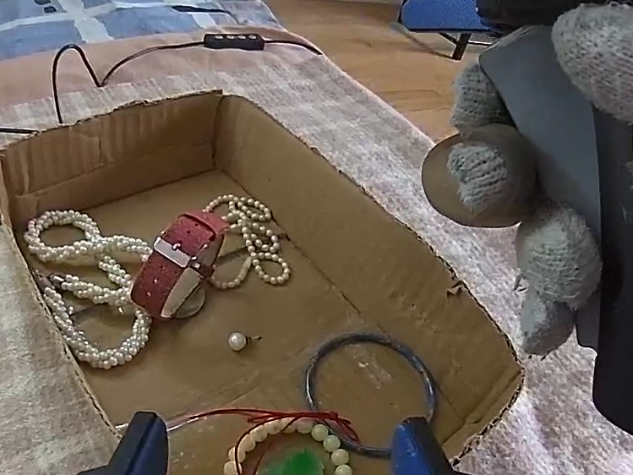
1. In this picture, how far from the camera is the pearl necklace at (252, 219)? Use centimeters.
33.1 cm
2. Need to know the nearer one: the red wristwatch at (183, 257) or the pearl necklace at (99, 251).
The red wristwatch
